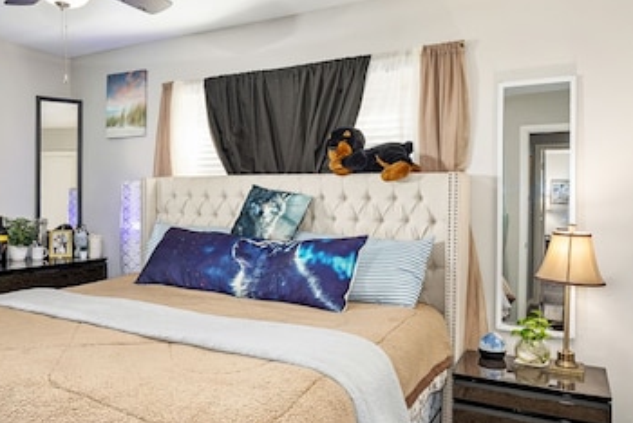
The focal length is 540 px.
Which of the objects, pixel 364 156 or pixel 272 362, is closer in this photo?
pixel 272 362

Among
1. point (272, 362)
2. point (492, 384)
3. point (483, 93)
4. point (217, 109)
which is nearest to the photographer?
point (272, 362)

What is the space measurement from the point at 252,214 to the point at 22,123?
237cm

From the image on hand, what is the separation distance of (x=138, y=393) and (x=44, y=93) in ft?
12.8

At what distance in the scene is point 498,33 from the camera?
3119 mm

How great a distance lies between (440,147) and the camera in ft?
10.6

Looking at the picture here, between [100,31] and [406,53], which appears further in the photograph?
[100,31]

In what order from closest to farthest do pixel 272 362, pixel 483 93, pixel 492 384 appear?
pixel 272 362 → pixel 492 384 → pixel 483 93

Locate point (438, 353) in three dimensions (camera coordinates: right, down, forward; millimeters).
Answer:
(554, 659, 2632)

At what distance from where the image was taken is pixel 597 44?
2.93 metres

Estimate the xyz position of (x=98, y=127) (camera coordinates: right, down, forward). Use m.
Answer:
(-1.93, -0.74, 4.55)

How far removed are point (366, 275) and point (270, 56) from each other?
1791mm

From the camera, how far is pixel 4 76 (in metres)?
4.11

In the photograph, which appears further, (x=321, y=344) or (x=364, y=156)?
(x=364, y=156)

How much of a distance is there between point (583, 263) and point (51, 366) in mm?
2320

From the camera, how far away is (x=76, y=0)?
6.91 ft

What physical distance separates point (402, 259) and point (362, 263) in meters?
0.21

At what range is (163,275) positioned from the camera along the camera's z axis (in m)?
3.14

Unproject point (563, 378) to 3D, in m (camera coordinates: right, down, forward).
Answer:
(1.12, 0.77, 2.67)

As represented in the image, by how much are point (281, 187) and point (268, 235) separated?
423 millimetres

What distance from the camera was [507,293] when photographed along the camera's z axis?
3.13m

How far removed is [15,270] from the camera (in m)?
3.67

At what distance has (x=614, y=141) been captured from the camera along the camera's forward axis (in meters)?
2.91
